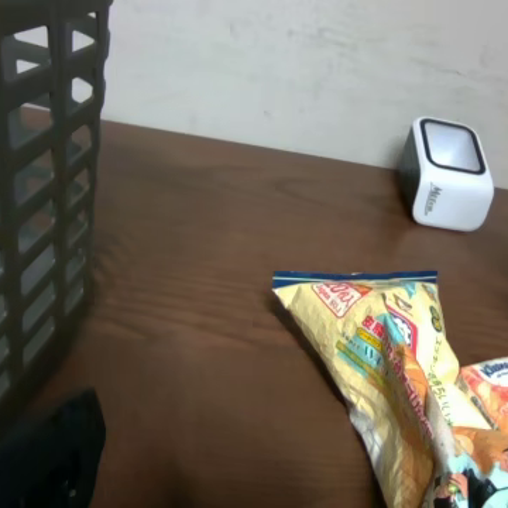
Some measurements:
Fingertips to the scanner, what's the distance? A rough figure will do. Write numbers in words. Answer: seventeen inches
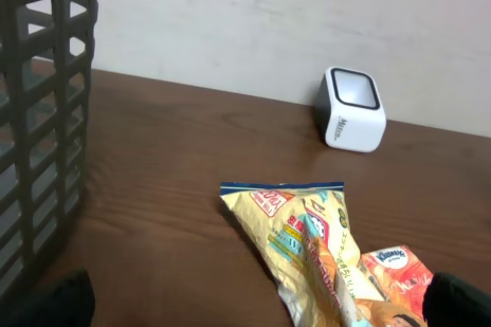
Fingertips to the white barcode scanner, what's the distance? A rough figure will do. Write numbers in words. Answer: seventeen inches
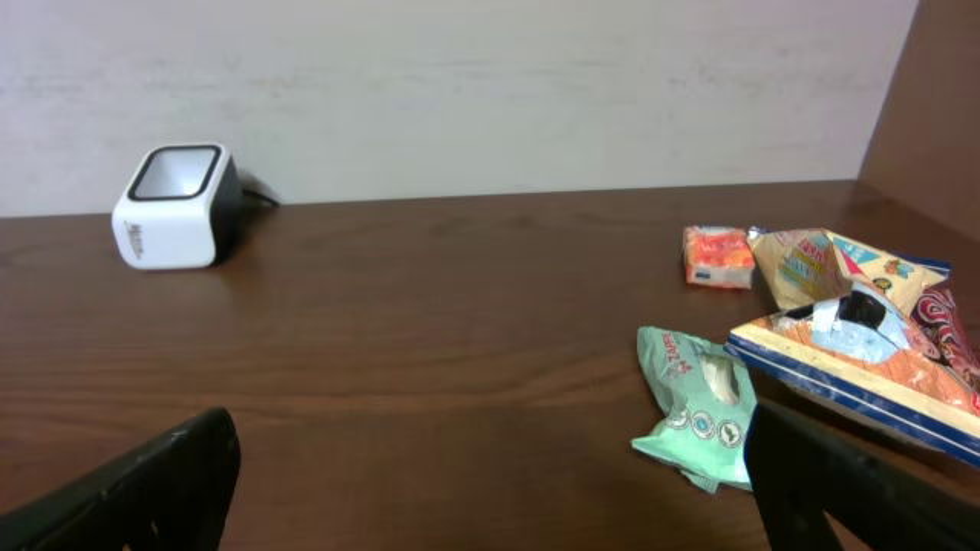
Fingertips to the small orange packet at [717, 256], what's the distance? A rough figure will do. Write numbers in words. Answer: sixteen inches
